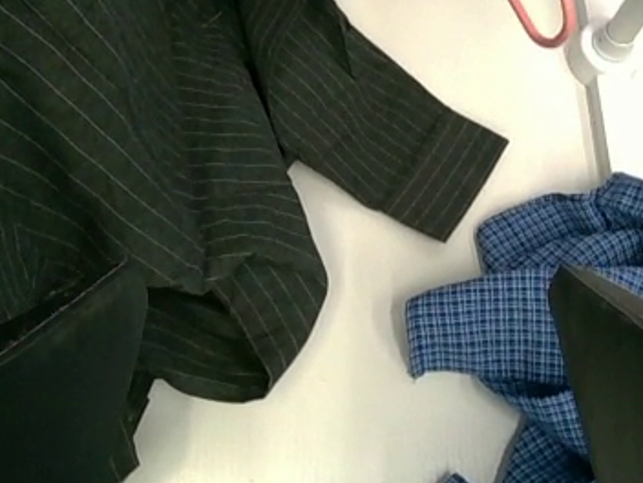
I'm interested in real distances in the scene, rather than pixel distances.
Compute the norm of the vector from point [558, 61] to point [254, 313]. Roughly 349 millimetres in a straight line.
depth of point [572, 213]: Around 525 millimetres.
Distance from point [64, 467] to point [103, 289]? Close to 30 millimetres.
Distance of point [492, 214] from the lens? Looks like 552 millimetres.
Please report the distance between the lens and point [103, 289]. Around 129 millimetres.
